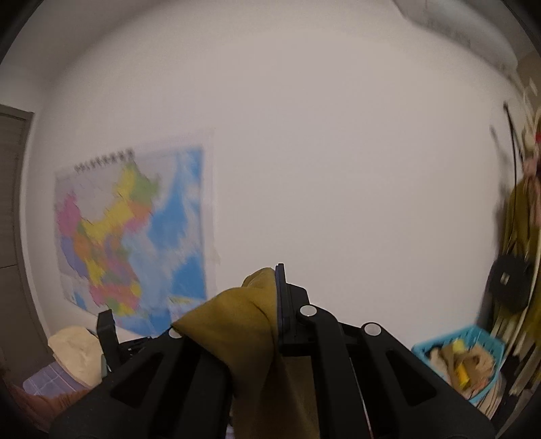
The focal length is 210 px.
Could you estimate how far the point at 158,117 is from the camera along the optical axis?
0.51m

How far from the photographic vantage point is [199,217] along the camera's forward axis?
1.643 feet

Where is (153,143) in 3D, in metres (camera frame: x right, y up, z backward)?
(-0.344, 0.230, -0.512)

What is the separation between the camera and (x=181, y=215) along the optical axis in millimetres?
505

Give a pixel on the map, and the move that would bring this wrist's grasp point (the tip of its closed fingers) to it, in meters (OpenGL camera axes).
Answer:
(135, 233), offset (-0.399, 0.002, -0.394)

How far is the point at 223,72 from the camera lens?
0.48 metres

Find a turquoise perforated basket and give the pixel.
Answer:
(443,347)

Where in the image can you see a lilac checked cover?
(47, 381)

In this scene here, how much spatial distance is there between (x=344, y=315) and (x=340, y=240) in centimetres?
19.9

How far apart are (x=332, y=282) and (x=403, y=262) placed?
0.20 m

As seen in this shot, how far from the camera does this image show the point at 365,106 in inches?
17.72

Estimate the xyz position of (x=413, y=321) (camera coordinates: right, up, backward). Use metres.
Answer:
(0.426, -0.298, -0.458)

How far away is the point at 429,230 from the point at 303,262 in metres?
0.37

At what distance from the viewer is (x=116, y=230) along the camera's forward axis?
0.53 metres

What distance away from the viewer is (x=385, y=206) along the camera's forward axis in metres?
0.46

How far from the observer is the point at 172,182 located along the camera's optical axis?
19.94 inches

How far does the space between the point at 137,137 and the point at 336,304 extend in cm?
75.3
